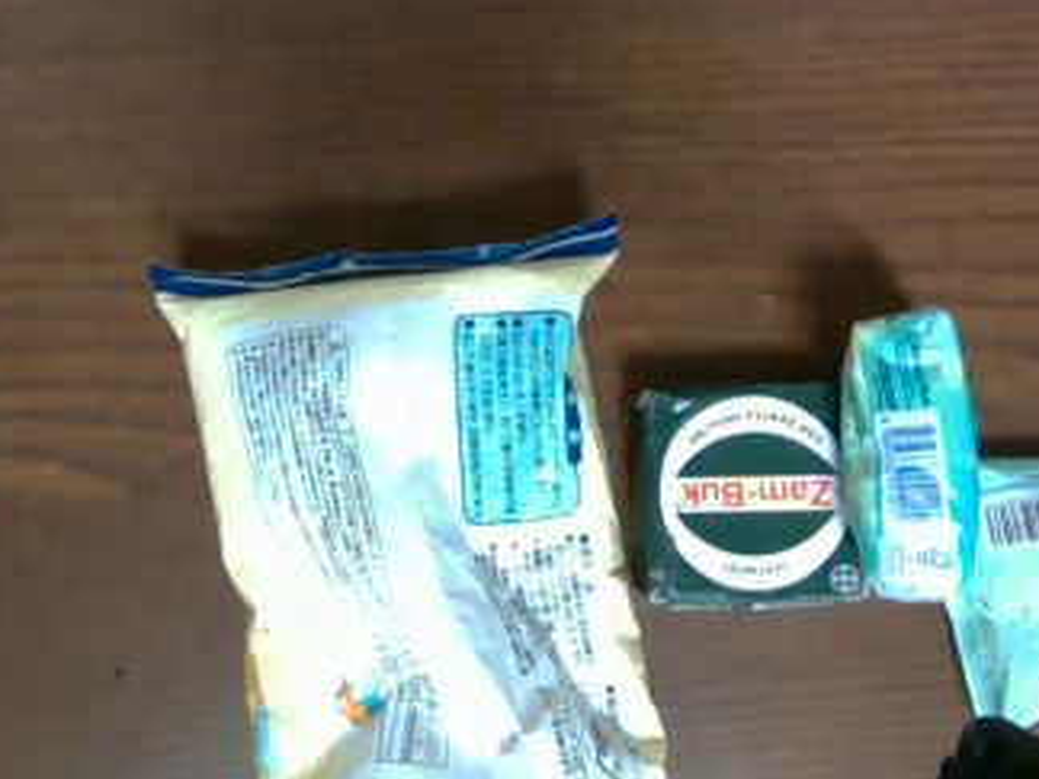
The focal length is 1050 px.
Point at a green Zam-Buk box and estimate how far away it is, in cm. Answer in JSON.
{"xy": [739, 517], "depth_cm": 29.6}
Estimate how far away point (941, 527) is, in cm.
26.6
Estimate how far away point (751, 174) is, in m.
0.334
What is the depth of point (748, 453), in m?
0.298
